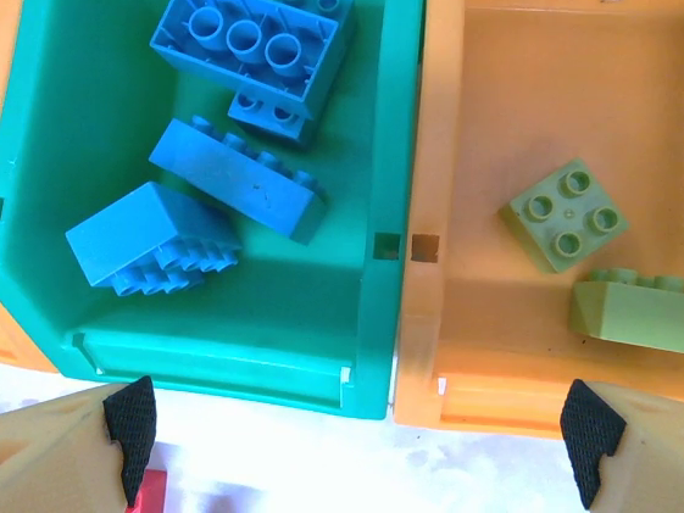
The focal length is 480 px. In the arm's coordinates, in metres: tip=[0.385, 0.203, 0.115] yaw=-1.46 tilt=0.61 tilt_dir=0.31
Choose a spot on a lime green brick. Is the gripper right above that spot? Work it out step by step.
Lime green brick: pixel (566, 217)
Spot straight below the gripper: (377, 372)
Offset right in the image ≈ 0.065 m
Offset up in the image ≈ 0.049 m
Image right, in the arm's axes = (cos(yaw), sin(yaw)) = (cos(-1.46), sin(-1.46)) = (0.111, -0.994)
Image up, in the arm's axes = (-sin(yaw), cos(yaw)) = (0.994, 0.111)
Move = offset right · image right + offset up · image up = 0.065 · (0.111, -0.994) + 0.049 · (0.994, 0.111) = (0.056, -0.059) m
New position = tip + move = (0.385, 0.203) + (0.056, -0.059) = (0.441, 0.144) m
Distance to move = √(0.056² + (-0.059)²) = 0.081 m
Lined up (within 0.02 m)? 0.081 ≥ 0.02, so no
